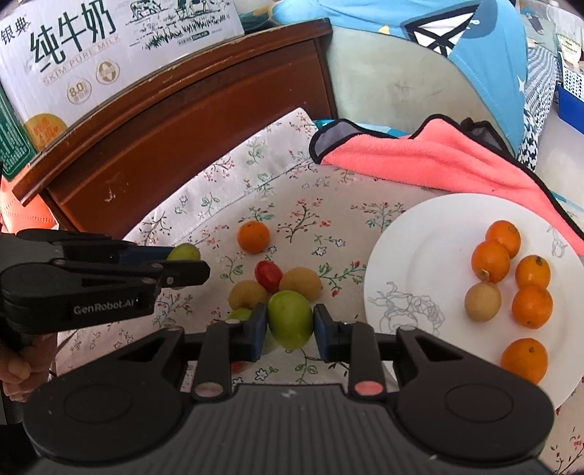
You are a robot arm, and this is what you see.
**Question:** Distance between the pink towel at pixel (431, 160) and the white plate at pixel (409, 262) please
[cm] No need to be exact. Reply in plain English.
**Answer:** The estimated distance from the white plate to the pink towel is 13 cm.

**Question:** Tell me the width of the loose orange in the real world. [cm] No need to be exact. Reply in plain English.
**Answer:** A grasp on the loose orange requires a jaw opening of about 3 cm.

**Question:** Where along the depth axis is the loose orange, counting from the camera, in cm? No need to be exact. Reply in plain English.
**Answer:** The camera depth at the loose orange is 24 cm.

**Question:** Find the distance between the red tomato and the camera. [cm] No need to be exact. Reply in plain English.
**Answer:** The camera sees the red tomato at a depth of 21 cm.

